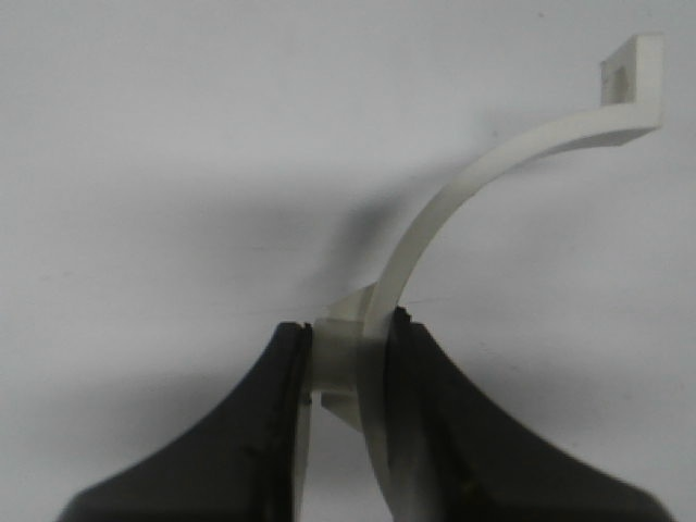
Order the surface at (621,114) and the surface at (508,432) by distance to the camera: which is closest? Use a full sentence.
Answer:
Of the surface at (621,114) and the surface at (508,432), the lower depth value goes to the surface at (508,432).
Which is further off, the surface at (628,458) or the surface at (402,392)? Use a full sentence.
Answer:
Measured from the camera, the farther of the surface at (628,458) and the surface at (402,392) is the surface at (628,458).
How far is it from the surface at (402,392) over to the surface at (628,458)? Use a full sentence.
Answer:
distance from the surface at (402,392) to the surface at (628,458) is roughly 14.5 cm
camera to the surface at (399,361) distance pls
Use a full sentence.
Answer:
The image puts the surface at (399,361) at a depth of 10.6 cm.
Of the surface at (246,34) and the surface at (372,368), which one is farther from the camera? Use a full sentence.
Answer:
Out of the surface at (372,368) and the surface at (246,34), the one further from the camera is the surface at (246,34).
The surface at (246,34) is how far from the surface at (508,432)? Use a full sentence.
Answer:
The surface at (246,34) lies at a distance from the surface at (508,432) of about 15.6 cm.
